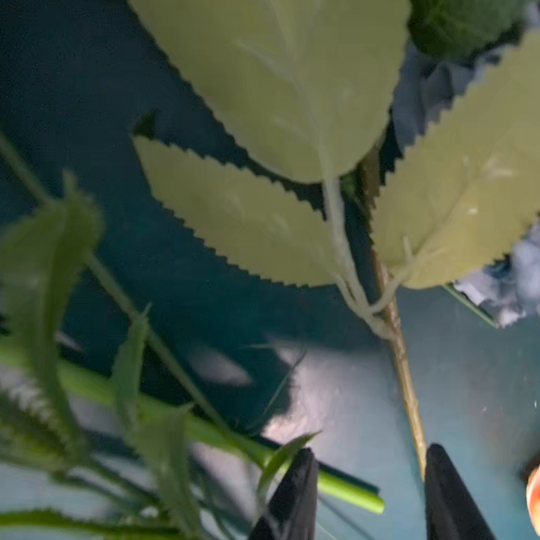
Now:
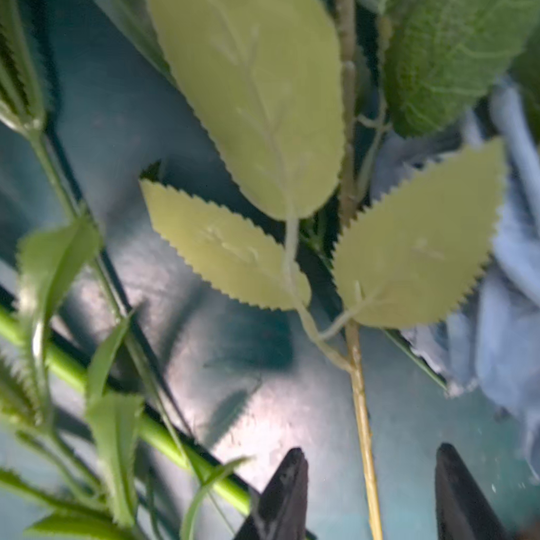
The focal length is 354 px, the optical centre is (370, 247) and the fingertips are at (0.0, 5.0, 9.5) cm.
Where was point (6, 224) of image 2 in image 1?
out of view
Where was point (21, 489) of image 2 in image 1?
[65, 526]
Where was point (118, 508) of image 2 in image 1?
[184, 521]
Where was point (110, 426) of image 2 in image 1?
[159, 444]
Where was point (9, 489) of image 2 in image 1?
[51, 529]
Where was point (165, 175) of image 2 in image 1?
[165, 129]
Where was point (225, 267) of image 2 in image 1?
[251, 245]
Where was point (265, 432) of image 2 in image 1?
[315, 402]
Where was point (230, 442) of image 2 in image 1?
[281, 419]
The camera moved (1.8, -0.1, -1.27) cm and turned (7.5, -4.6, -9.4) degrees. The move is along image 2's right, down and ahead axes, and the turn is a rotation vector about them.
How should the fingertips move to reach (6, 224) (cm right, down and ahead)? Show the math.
In image 1: out of view, so can't triangulate
Depth ≈ 8.4 cm
Right of the camera = (x − centre x) × depth ÷ focal length = (6 − 370) × 8.4 ÷ 354 = -8.6 cm
Down from the camera = (y − centre y) × depth ÷ focal length = (224 − 247) × 8.4 ÷ 354 = -0.5 cm
Offset = (right, down, depth) − fingertips = (-8.6, -0.5, 8.4) − (0.0, 5.0, 9.5) = (-8.6, -5.5, -1.1) cm
Between the fingers? no
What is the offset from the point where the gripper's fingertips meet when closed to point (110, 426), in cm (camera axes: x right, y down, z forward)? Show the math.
In image 1: (159, 444)
Lens distortion: small
With the camera's turn undone = (159, 444) rotated by (-7.5, 4.6, 9.4) degrees = (148, 460)
Parallax in x = 148 − 110 = 38 px
Pixels from centre = 148 − 370 = -222 px
Depth = (focal length × move right − pixels from centre × move ahead) ÷ parallax = (354 × 1.8 − (-222) × (-1.27)) ÷ 38 = (637.2 − 281.94) ÷ 38 = 355.26 ÷ 38 = 9.3 cm
Right of the camera ≈ -6.9 cm
Down from the camera ≈ 4.4 cm
Offset = (right, down, depth) − fingertips = (-6.9, 4.4, 9.3) − (0.0, 5.0, 9.5) = (-6.9, -0.6, -0.2) cm
Between the fingers? no
